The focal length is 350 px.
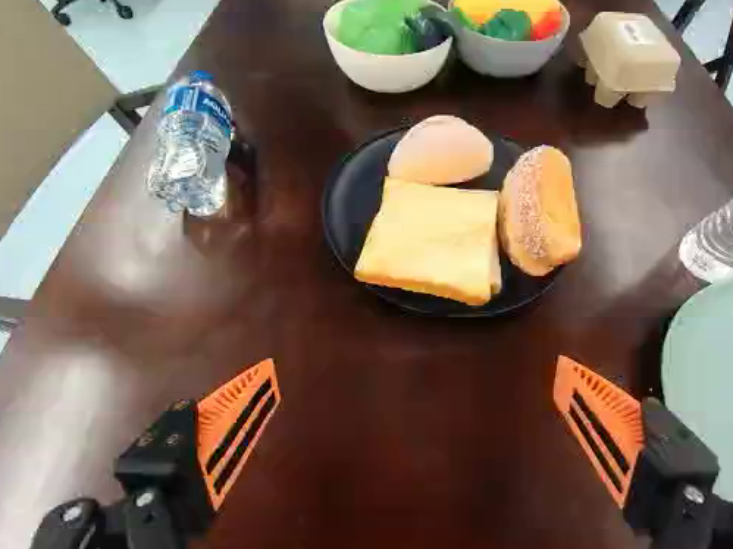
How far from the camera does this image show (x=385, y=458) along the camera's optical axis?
0.243 metres

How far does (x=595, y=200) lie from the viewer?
356mm

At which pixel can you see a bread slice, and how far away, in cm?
(429, 232), 29.7 cm

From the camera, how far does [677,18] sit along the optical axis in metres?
0.753

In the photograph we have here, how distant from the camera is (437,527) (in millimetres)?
218

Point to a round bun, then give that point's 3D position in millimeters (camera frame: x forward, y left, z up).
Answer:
(441, 151), at (342, -75, 121)

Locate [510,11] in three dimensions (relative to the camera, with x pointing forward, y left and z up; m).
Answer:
(0.433, -0.185, 0.338)

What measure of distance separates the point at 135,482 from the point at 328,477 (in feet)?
0.520

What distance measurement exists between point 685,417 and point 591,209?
0.218 m

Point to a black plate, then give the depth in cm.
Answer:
(345, 201), 36.6 cm

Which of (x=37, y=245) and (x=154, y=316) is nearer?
(x=154, y=316)

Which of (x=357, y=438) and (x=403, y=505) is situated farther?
(x=357, y=438)

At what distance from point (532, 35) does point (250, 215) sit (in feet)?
1.369

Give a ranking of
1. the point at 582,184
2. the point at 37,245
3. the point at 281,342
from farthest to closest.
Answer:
the point at 37,245 → the point at 582,184 → the point at 281,342

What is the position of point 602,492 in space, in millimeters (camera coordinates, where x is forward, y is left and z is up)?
(215, -163, -152)

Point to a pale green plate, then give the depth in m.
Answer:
(724, 360), 0.247 m

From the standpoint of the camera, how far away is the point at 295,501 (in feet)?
0.773

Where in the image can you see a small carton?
(629, 53)

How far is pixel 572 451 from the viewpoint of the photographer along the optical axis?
0.232 m

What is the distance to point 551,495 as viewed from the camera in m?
0.219

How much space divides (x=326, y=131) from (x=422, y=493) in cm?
39.2

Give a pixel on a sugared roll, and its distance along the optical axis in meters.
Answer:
[541, 209], 0.280 meters

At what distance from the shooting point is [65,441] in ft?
0.886
